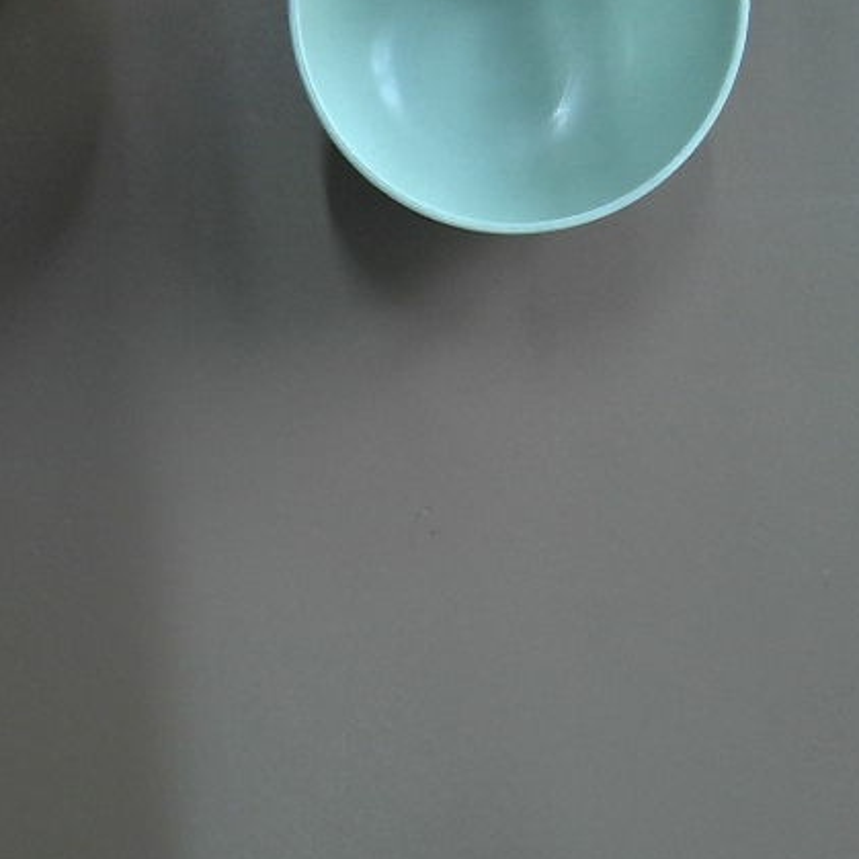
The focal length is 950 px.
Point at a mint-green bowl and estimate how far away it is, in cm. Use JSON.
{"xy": [515, 91], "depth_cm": 33.2}
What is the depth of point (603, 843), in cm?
35.5
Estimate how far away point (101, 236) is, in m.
0.337
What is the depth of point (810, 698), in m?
0.353
